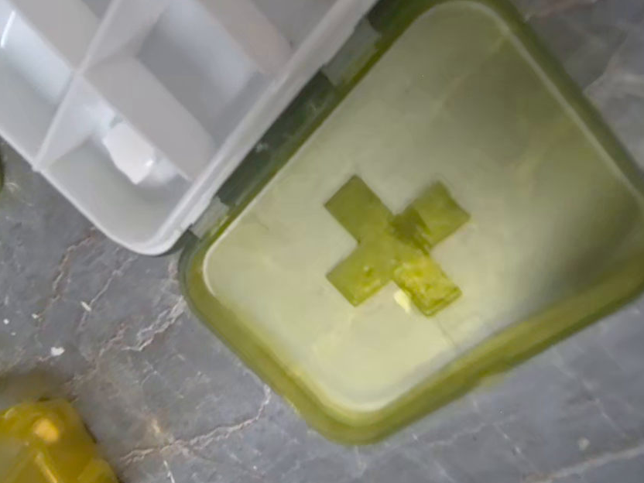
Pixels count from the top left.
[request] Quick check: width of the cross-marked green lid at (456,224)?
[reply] approx. 7.3 cm
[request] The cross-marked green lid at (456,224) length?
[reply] approx. 10.8 cm
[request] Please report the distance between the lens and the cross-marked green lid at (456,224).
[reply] approx. 12.0 cm
